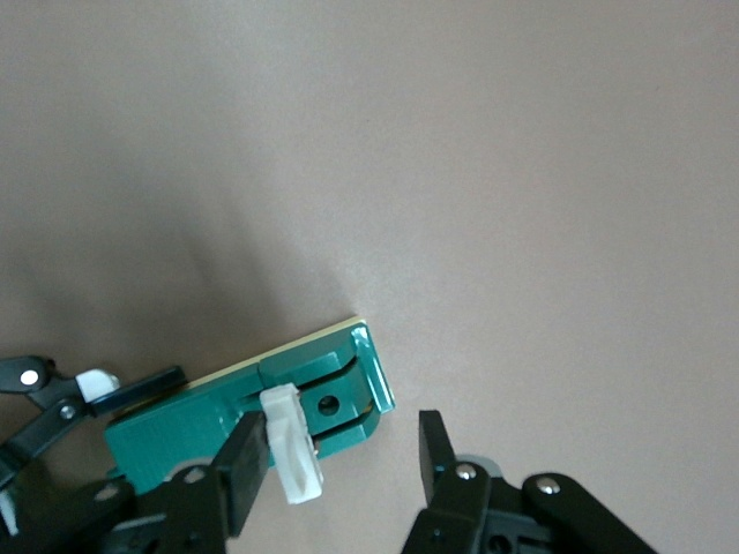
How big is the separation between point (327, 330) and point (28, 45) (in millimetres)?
191

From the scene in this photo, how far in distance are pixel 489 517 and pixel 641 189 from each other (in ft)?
0.783

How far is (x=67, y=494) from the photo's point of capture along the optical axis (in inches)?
8.05

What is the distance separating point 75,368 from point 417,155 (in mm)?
198

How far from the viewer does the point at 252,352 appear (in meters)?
0.222

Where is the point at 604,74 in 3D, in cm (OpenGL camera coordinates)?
(13.8, 12.1, -26.3)

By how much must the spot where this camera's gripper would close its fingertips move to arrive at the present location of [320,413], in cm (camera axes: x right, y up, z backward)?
(-1.1, 0.4, -1.9)

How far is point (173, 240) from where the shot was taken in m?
0.216

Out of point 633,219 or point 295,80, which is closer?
point 295,80

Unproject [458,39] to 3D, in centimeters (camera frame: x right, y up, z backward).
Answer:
(4.8, 13.2, -24.5)

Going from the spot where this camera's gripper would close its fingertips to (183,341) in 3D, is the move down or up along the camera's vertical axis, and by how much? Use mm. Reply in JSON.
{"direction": "up", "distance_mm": 29}

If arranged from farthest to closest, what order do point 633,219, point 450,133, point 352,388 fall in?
point 633,219 → point 450,133 → point 352,388

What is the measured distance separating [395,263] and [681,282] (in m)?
0.181

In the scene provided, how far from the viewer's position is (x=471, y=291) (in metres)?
0.245

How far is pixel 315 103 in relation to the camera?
230 millimetres

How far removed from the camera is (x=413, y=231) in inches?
9.41

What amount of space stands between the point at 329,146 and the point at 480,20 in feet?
0.373

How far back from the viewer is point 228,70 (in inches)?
8.72

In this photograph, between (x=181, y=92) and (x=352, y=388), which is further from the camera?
(x=181, y=92)

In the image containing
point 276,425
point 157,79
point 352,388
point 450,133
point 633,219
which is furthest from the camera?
point 633,219

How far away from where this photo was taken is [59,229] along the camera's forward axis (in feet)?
0.677

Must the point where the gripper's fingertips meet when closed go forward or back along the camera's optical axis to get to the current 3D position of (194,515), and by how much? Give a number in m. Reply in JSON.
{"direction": "back", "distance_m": 0.067}

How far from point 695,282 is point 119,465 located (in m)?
0.327

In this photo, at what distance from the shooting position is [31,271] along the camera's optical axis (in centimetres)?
20.4

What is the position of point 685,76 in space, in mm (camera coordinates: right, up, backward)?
(193, 125, -273)

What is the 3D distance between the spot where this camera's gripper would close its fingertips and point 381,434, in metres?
0.076
